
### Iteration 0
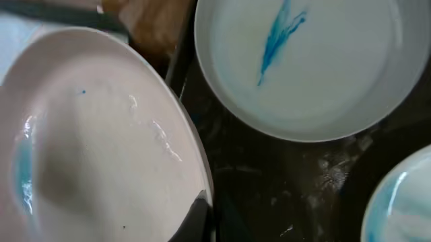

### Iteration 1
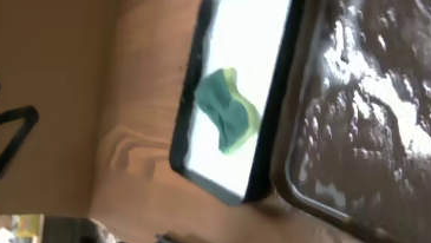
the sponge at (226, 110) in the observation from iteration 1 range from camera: 50.0 cm
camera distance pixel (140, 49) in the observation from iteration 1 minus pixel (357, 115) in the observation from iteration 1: 44.0 cm
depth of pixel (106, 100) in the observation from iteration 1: 94.4 cm
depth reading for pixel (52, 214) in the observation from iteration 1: 91.0 cm
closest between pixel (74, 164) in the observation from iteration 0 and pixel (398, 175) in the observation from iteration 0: pixel (74, 164) in the observation from iteration 0
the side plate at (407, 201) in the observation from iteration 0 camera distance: 18.5 cm
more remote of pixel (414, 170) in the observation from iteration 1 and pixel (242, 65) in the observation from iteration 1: pixel (242, 65) in the observation from iteration 1
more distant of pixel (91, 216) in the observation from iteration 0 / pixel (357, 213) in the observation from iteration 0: pixel (357, 213) in the observation from iteration 0
